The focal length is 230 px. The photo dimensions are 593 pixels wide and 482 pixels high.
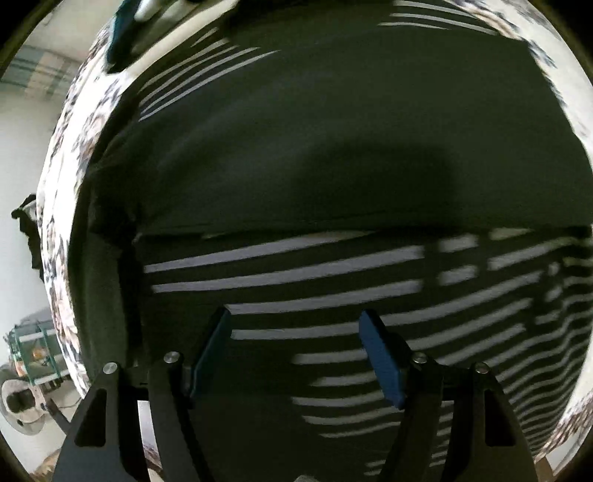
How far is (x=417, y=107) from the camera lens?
0.118 m

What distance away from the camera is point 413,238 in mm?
129

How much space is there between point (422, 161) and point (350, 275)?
0.088 meters

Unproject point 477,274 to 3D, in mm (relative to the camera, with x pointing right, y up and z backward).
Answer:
(120, -15, -114)

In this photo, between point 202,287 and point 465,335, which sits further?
point 202,287

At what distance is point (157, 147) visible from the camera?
18.7 cm

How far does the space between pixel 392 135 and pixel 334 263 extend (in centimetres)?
9.3

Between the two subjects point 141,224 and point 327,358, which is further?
point 141,224

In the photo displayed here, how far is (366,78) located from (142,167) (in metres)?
0.233

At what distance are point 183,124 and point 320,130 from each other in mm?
135

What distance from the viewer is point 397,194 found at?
128mm

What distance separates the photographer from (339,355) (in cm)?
14.2

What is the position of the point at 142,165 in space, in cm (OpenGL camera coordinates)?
(-16.6, 9.3, -19.6)

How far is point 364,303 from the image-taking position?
13.8 centimetres

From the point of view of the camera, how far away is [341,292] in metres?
0.143

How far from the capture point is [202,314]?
6.84 inches

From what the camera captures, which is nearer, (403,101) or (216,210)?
(403,101)

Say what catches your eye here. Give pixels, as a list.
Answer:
- pale wall (22, 148)
- green-framed shelf (33, 352)
